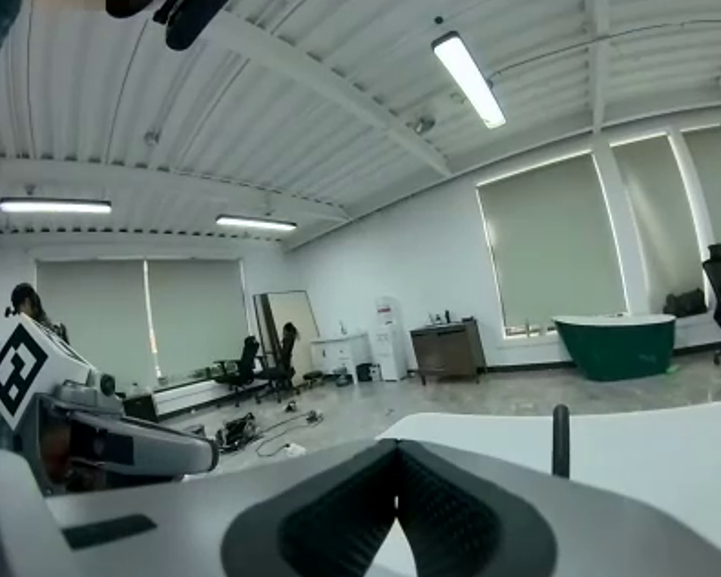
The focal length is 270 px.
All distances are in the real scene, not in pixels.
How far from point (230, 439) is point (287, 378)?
1797 millimetres

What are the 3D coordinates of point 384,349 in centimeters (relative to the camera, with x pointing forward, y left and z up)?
(413.7, -35.7, -94.5)

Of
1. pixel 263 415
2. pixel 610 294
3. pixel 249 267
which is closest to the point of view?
pixel 610 294

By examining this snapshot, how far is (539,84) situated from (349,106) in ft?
6.149

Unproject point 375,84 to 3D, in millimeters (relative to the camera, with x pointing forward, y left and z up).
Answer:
(2032, -81, 1730)

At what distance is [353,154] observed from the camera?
10.001ft

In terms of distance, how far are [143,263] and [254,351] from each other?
2.370 meters

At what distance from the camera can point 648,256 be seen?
2119 mm

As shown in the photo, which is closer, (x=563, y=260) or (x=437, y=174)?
(x=563, y=260)

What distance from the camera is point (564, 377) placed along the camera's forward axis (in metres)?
2.481

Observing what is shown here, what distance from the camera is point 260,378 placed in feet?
14.365

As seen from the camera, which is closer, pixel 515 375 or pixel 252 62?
pixel 252 62

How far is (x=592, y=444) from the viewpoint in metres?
0.657

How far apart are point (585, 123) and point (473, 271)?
92.94 inches

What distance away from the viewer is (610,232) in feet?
8.080

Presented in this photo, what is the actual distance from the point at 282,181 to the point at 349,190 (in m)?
1.035

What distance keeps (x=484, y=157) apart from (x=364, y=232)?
228.5cm

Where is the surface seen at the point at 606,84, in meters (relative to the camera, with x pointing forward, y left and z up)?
(1.761, -2.450, 2.171)

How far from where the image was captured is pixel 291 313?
17.024 feet

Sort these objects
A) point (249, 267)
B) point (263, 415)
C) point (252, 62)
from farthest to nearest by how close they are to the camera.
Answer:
point (249, 267) → point (263, 415) → point (252, 62)

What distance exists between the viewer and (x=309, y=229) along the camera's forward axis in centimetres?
517.6

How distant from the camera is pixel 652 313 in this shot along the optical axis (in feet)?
6.893

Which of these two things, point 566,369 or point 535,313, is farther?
point 535,313
